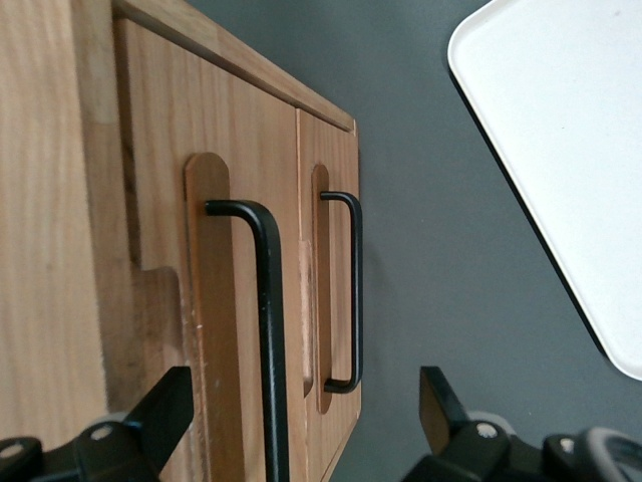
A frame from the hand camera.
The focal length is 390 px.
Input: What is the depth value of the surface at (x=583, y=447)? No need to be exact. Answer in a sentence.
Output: The estimated depth of the surface at (x=583, y=447) from the camera is 87 millimetres.
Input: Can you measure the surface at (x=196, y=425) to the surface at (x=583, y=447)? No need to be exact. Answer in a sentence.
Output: A string stretched from the surface at (x=196, y=425) to the surface at (x=583, y=447) would measure 140 millimetres.
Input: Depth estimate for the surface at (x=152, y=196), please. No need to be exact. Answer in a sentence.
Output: The picture puts the surface at (x=152, y=196) at a depth of 143 millimetres.
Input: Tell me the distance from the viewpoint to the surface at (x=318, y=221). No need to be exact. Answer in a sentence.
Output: The depth of the surface at (x=318, y=221) is 303 millimetres.
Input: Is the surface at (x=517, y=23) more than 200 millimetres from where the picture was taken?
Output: yes
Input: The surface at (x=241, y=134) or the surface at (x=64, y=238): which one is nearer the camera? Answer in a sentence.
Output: The surface at (x=241, y=134) and the surface at (x=64, y=238) differ in depth, and the closer of them is the surface at (x=64, y=238).
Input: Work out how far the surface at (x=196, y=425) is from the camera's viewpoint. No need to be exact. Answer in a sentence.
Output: The surface at (x=196, y=425) has a depth from the camera of 163 millimetres.
